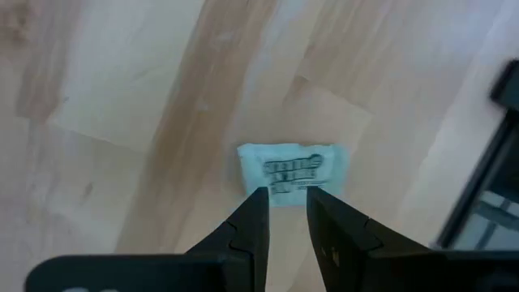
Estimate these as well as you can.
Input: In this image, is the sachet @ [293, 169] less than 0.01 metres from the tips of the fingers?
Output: No.
